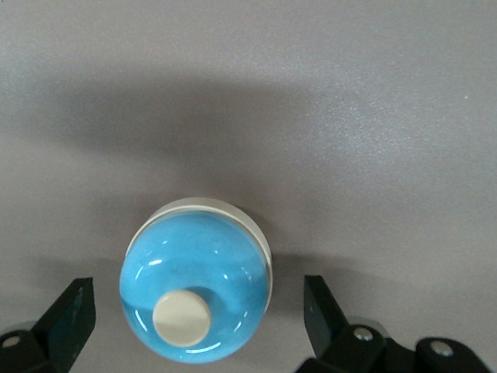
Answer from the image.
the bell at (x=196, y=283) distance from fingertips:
1.8 inches
